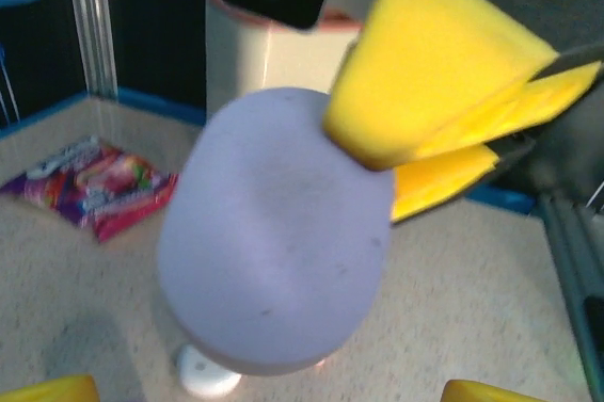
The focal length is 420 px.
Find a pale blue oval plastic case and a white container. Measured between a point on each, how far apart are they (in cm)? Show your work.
Pale blue oval plastic case: at (273, 244), depth ≈ 7.1 cm
White container: at (254, 53), depth ≈ 36.2 cm
Difference across the image ≈ 17.1 cm
Depth difference = 36.2 - 7.1 = 29.1 cm
Distance = √(difference across the image² + depth difference²) = √(17.1² + 29.1²) = 33.8 cm
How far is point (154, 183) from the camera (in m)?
0.462
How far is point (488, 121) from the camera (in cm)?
8.5
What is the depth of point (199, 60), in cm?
66.1
